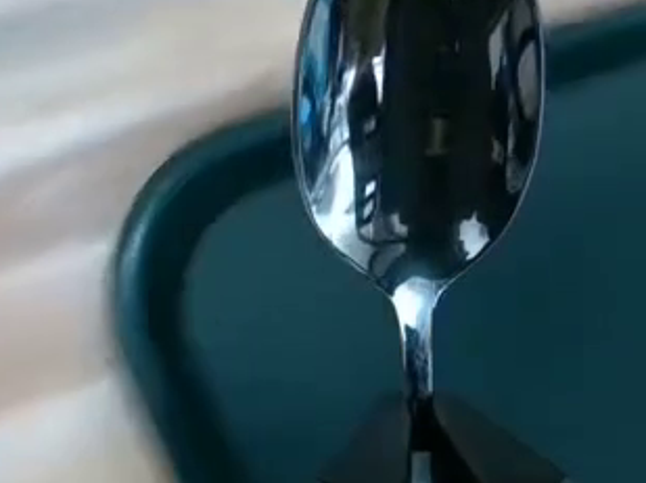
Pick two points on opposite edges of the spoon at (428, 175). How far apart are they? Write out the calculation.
Actual size ≈ 3.6 cm
Opposite edges: (297, 175), (527, 175)
Size in the image = 527 - 297 = 230 px
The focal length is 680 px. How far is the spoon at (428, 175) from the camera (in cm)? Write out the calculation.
Distance from the camera = focal length × actual size / size in the image = 680 × 3.6 / 230 = 10.6 cm
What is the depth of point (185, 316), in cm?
22.7
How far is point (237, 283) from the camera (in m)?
0.23
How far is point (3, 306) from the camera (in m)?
0.21
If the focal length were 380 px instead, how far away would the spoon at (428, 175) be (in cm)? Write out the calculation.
Distance from the camera = focal length × actual size / size in the image = 380 × 3.6 / 230 = 5.9 cm
